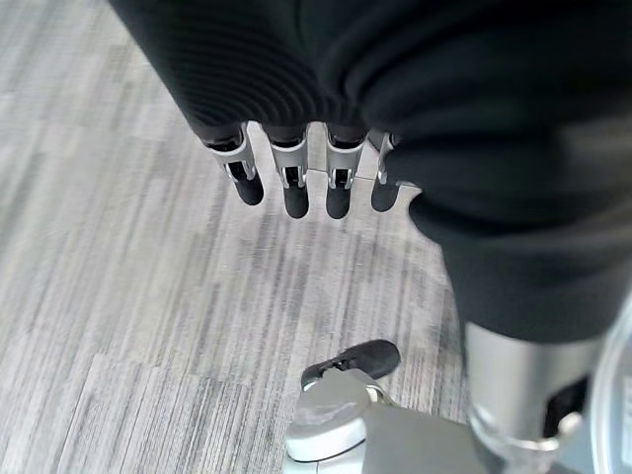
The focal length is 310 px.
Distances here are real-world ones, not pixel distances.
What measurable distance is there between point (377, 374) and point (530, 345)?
18.92 inches

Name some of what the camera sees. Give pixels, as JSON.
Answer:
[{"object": "striped floor", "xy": [119, 297]}]

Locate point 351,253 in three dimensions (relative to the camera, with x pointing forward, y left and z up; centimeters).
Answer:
(57.6, -5.1, 0.3)

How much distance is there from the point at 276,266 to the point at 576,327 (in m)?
0.526

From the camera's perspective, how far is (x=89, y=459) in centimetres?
51.1

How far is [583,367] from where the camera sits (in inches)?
3.06

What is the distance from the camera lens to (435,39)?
0.155ft

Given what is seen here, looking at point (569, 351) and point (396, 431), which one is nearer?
point (569, 351)

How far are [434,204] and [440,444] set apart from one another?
0.190 m

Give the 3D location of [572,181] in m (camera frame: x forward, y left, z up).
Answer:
(0.050, -0.040, 0.012)

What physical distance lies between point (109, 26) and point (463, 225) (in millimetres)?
947

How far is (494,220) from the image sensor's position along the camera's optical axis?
0.199 feet

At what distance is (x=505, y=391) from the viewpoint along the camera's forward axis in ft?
0.280

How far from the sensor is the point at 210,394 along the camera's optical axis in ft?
1.745

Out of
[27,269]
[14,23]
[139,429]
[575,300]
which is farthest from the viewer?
[14,23]

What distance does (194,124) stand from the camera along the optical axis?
0.329ft

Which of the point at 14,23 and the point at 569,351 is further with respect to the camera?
the point at 14,23

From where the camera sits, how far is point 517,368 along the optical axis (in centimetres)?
8.0
